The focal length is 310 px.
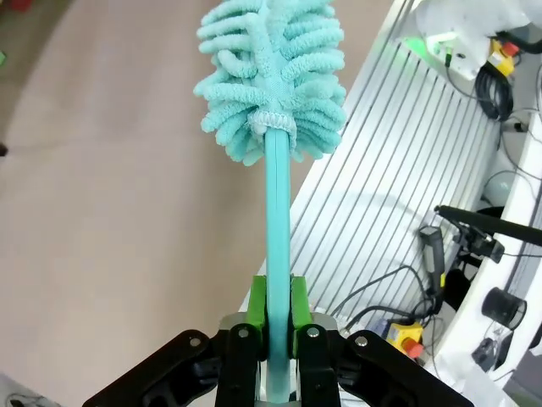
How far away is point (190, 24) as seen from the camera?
0.334 m

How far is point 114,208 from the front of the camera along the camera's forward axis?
353 mm

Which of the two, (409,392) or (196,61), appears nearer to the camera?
(409,392)

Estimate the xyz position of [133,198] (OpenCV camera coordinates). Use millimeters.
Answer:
(-177, -11, 357)

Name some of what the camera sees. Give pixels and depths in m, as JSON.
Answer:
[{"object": "duster", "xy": [271, 68], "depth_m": 0.111}]

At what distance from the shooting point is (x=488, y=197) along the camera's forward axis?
0.688 metres

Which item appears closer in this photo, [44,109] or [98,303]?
[44,109]

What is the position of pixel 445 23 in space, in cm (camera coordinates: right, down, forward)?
(36.0, -38.8, 49.3)

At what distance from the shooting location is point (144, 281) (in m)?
0.378

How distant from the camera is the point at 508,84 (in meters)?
0.637

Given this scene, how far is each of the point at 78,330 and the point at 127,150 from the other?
27.4 cm

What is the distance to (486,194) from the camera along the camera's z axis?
0.690 m

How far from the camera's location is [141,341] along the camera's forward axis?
0.390 m

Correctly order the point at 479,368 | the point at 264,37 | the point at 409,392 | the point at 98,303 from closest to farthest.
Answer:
the point at 409,392 < the point at 264,37 < the point at 98,303 < the point at 479,368

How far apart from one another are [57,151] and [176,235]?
19.6 cm

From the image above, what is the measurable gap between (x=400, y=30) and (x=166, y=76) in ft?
1.726

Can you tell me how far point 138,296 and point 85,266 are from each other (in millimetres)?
85

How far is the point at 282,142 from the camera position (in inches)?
4.60
